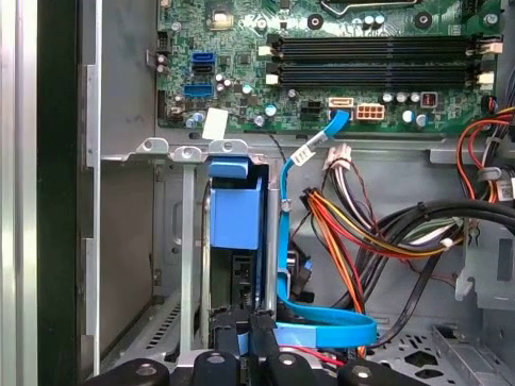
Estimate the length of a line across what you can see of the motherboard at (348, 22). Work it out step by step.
True span ≈ 24.8 cm
Opposite edges: (159, 22), (500, 22)
Apparent span = 500 - 159 = 341 px
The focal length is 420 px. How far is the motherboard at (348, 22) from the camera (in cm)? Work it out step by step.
Distance = focal length * true span / apparent span = 420 * 24.8 / 341 = 30.5 cm
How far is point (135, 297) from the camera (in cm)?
30.2
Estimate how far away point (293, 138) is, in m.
0.330
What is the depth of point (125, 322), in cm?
28.0
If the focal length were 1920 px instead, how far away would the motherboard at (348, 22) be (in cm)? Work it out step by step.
Distance = focal length * true span / apparent span = 1920 * 24.8 / 341 = 139.6 cm
